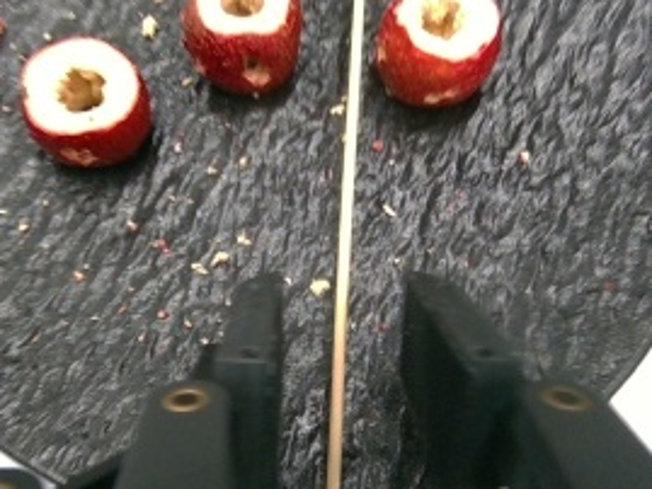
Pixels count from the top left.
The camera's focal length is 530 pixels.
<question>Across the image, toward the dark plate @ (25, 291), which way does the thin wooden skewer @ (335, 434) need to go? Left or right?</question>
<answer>left</answer>
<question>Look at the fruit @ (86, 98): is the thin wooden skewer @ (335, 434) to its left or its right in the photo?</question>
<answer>right</answer>
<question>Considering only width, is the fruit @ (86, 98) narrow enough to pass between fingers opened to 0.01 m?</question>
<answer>no</answer>
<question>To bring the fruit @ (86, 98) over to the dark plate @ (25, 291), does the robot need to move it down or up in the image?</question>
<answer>down</answer>
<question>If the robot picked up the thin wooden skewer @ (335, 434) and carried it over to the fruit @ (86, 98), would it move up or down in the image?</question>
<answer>up</answer>
